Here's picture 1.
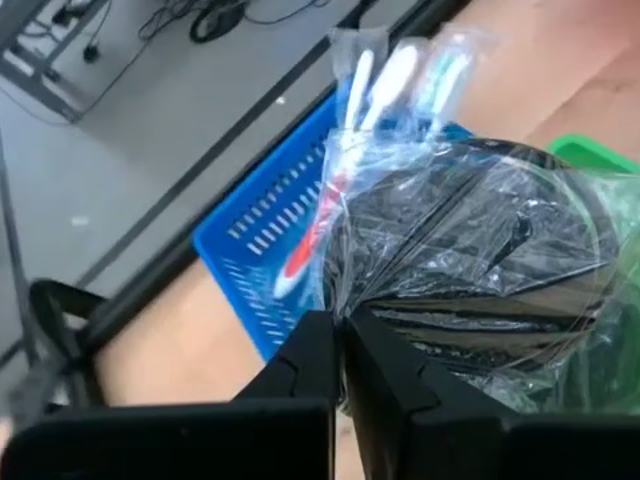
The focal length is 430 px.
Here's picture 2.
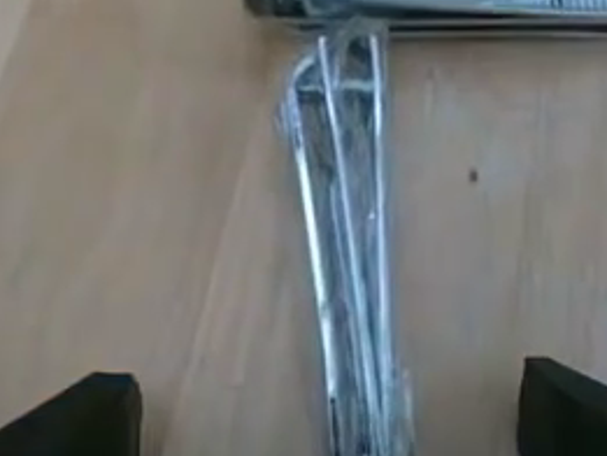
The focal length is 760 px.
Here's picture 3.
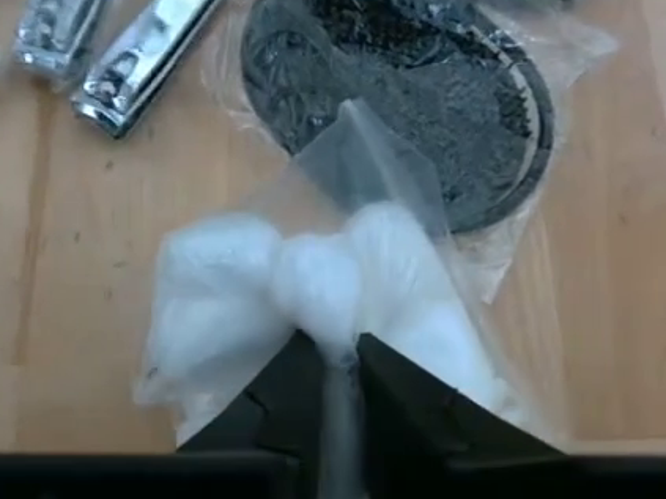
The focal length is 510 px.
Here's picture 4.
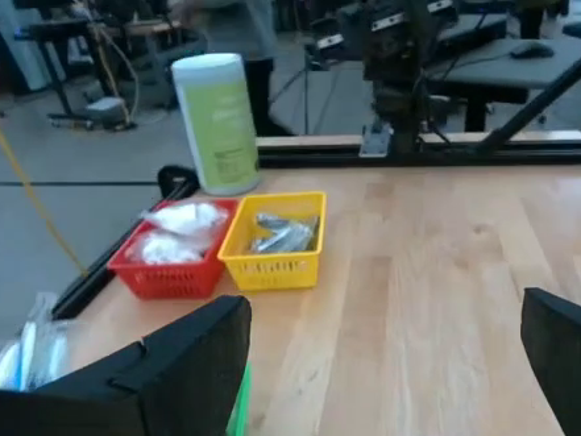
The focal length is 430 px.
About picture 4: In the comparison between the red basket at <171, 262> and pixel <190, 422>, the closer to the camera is pixel <190, 422>.
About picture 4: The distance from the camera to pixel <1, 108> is 223.0 in.
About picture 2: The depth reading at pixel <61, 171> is 4.7 in.
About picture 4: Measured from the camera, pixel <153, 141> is 158.0 in away.
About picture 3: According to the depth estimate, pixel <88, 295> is 4.5 in from the camera.
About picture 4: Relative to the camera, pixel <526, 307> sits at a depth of 3.8 in.
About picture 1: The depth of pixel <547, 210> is 4.9 in.
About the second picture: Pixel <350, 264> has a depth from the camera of 4.5 in.
